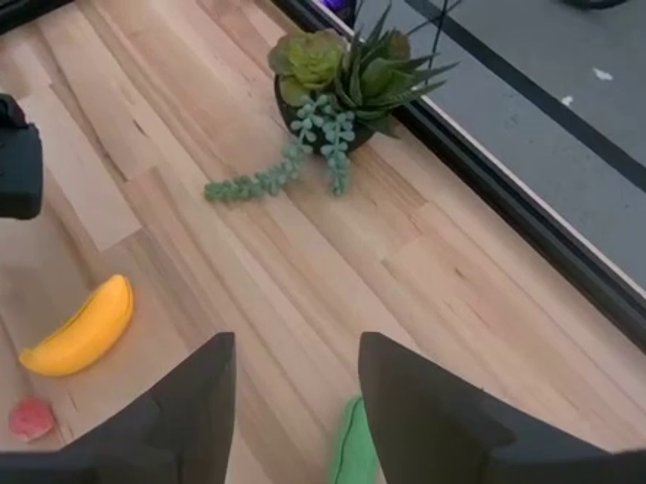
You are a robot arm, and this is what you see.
In the real world, the longest dimension of the banana seen at 73,348 is about 8.7 cm.
The breadth of the leafy plant seen at 307,53 is about 5.9 cm.
The estimated depth of the banana seen at 73,348 from the camera is 33.6 cm.
The width across the banana seen at 73,348 works out to 3.3 cm.
